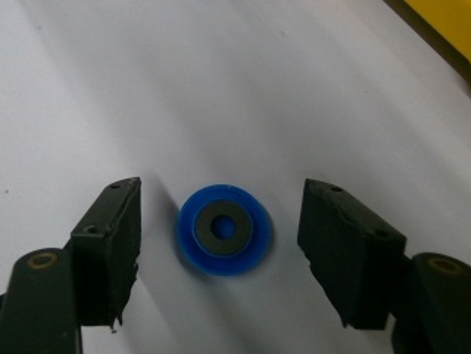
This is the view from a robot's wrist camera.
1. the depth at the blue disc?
10.4 cm
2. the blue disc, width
2.9 cm
